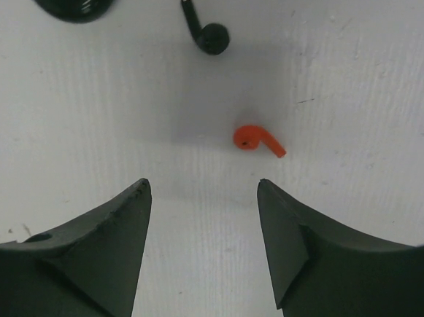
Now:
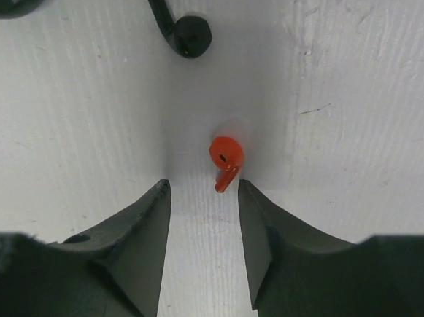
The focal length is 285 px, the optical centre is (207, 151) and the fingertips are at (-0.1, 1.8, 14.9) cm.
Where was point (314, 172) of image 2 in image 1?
[311, 152]
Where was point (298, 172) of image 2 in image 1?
[298, 153]
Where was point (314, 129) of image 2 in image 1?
[309, 115]
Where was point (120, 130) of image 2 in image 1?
[150, 116]
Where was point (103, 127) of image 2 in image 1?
[136, 113]
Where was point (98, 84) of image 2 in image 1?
[137, 77]
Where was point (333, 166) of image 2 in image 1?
[327, 148]
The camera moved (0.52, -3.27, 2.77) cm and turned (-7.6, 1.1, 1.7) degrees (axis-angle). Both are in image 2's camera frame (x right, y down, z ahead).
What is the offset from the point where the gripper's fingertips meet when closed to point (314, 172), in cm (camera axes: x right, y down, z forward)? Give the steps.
Match in image 1: (311, 152)
Lens distortion: small
Corrected for the turn = (311, 152) rotated by (7.6, -1.1, -1.7) degrees = (305, 111)
Disparity in y = 111 - 172 = -61 px
Pixels from centre = 111 - 151 = -40 px
Depth = (focal length · move down - pixels from centre · move ahead) / disparity = (285 · (-3.27) - (-40) · 2.77) / (-61) = (-931.95 - (-110.8)) / (-61) = -821.15 / (-61) = 13.5 cm
Right of the camera = (x - centre x) · depth / focal length = (314 - 207) · 13.5 / 285 = 5.1 cm
Down from the camera = (y - centre y) · depth / focal length = (172 - 151) · 13.5 / 285 = 1.0 cm
From the fingertips = (right, down, depth) - fingertips = (5.1, 1.0, 13.5) - (-0.1, 1.8, 14.9) = (5.2, -0.8, -1.4) cm
Between the fingers? no
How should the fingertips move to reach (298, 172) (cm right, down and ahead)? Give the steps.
Match in image 1: (298, 153)
Lens distortion: small
Corrected for the turn = (298, 153) rotated by (7.6, -1.1, -1.7) degrees = (292, 112)
Disparity in y = 112 - 172 = -60 px
Pixels from centre = 112 - 151 = -39 px
Depth = (focal length · move down - pixels from centre · move ahead) / disparity = (285 · (-3.27) - (-39) · 2.77) / (-60) = (-931.95 - (-108.03)) / (-60) = -823.92 / (-60) = 13.7 cm
Right of the camera = (x - centre x) · depth / focal length = (298 - 207) · 13.7 / 285 = 4.4 cm
Down from the camera = (y - centre y) · depth / focal length = (172 - 151) · 13.7 / 285 = 1.0 cm
From the fingertips = (right, down, depth) - fingertips = (4.4, 1.0, 13.7) - (-0.1, 1.8, 14.9) = (4.5, -0.8, -1.2) cm
Between the fingers? maybe
